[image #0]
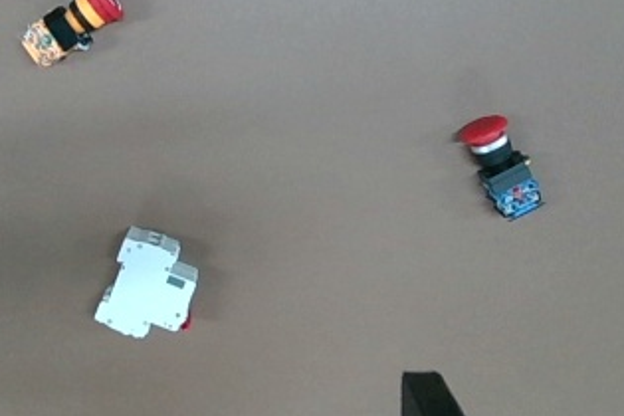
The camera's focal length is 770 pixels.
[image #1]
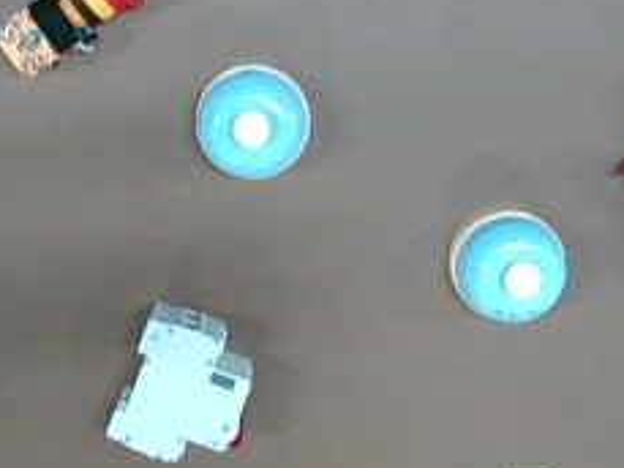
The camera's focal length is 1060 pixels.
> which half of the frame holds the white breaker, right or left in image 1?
left
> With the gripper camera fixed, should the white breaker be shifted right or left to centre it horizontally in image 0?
right
